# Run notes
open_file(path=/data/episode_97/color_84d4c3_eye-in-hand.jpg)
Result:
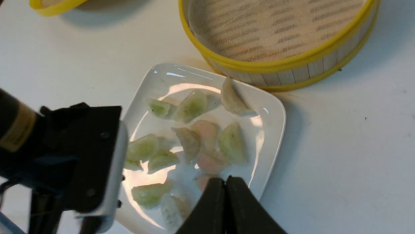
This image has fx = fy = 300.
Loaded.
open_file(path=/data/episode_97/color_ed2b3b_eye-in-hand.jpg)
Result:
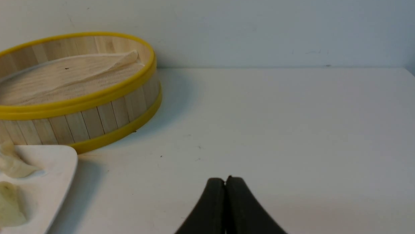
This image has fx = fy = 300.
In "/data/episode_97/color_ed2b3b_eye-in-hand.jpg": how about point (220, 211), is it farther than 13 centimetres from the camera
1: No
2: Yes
1
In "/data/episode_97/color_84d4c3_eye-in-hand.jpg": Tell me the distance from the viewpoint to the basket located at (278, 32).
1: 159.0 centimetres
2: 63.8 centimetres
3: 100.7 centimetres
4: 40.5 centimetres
4
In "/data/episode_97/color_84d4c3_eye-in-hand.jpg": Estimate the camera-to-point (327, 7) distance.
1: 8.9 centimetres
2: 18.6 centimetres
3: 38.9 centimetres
3
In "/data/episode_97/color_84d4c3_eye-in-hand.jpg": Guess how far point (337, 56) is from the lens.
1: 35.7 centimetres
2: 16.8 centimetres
1
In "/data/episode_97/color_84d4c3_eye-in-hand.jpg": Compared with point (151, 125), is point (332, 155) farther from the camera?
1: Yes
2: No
2
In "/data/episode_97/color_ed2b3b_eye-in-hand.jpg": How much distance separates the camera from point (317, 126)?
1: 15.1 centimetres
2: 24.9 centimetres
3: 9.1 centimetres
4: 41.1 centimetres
4
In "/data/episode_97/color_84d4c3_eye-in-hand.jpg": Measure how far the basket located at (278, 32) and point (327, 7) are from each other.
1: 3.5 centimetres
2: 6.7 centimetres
2
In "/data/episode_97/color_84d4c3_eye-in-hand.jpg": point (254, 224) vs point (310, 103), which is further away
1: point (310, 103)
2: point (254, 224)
1
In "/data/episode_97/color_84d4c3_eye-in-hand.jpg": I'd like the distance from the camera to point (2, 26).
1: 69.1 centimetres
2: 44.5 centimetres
1
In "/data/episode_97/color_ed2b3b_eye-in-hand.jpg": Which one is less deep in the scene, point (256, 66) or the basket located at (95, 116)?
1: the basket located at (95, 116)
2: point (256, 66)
1
